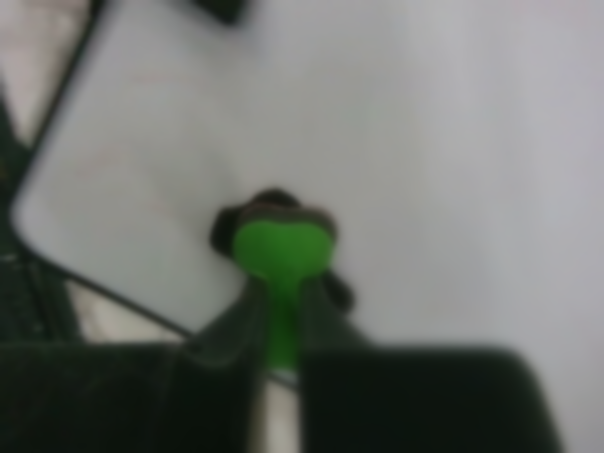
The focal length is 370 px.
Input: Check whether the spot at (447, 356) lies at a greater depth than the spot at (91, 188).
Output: no
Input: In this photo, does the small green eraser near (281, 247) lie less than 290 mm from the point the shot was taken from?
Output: yes
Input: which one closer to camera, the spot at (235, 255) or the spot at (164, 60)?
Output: spot at (164, 60)
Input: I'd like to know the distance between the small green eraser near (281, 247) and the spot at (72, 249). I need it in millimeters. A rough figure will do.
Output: 81
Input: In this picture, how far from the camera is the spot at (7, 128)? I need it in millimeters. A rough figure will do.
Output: 265
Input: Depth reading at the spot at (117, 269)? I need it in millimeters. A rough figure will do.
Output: 146
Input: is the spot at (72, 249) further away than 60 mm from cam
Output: yes
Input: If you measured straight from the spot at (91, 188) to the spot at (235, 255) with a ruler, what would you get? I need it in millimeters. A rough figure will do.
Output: 55
